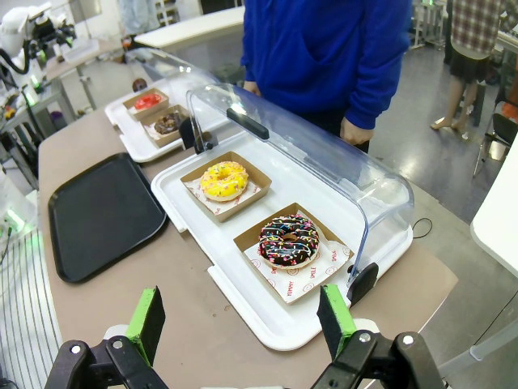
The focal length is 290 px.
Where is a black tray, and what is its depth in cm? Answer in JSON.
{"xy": [105, 212], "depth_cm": 58.2}
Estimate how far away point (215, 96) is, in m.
0.485
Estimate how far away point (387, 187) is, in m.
0.322
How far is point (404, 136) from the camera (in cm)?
198.6
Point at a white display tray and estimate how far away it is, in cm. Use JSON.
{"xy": [283, 326], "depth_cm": 38.4}
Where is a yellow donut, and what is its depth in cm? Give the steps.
Position in the image: (225, 180)
Edges: (203, 192), (245, 171)
Span in pixels = sqrt((245 - 203)^2 + (192 - 171)^2) = 47 px
Real span ≈ 9.0 cm
Depth = focal length * real span / span in pixels = 290 * 9.0 / 47 = 55.5 cm
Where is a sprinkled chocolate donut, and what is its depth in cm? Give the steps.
Position in the image: (288, 239)
Edges: (260, 241), (318, 241)
Span in pixels = 318 - 260 = 58 px
Real span ≈ 8.9 cm
Depth = focal length * real span / span in pixels = 290 * 8.9 / 58 = 44.5 cm
